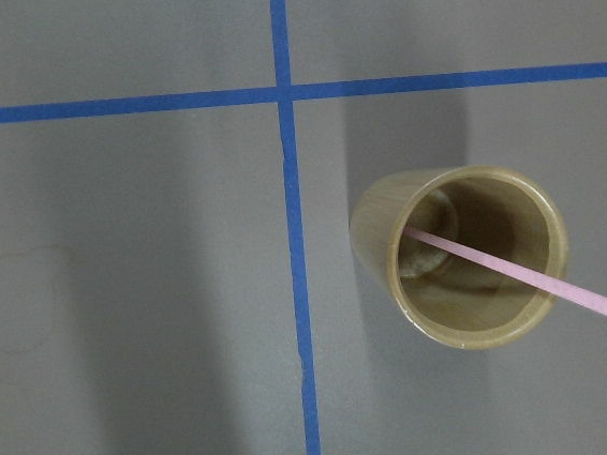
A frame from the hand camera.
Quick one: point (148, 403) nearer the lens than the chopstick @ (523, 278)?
nope
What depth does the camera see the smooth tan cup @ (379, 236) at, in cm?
around 23.6 cm
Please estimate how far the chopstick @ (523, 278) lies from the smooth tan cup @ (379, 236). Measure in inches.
around 2.6 in
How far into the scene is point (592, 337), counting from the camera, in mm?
around 355 mm
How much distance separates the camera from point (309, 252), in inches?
around 13.4 in
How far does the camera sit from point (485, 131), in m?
around 0.334 m
